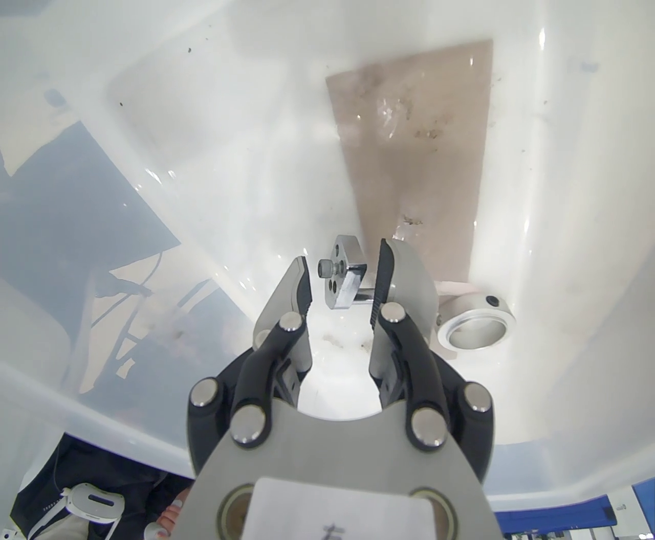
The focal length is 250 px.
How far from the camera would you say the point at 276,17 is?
0.248 feet

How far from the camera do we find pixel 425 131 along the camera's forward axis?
0.319ft

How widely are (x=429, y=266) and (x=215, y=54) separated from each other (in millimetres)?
139

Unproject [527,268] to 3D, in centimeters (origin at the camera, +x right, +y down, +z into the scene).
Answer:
(11.1, 0.8, 14.2)

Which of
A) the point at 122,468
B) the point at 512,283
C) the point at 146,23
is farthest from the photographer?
the point at 122,468

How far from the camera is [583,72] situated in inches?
3.23

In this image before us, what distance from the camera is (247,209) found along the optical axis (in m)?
0.126

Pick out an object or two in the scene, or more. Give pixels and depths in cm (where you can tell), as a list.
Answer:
- silver ring collar (475,328)
- white bin (204,128): 10.0 cm
- screw (325,269): 12.9 cm

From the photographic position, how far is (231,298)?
0.168 meters

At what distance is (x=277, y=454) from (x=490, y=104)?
5.12 inches

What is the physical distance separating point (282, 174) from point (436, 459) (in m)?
0.112

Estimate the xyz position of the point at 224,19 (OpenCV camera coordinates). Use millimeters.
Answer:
(-38, -79, 76)

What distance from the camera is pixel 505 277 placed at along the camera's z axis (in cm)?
14.9

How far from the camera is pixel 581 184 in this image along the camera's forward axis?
0.354ft

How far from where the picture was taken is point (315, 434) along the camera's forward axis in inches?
2.25

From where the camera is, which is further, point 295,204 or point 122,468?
point 122,468

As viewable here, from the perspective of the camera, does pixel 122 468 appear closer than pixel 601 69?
No

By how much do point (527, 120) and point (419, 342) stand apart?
9.5 centimetres
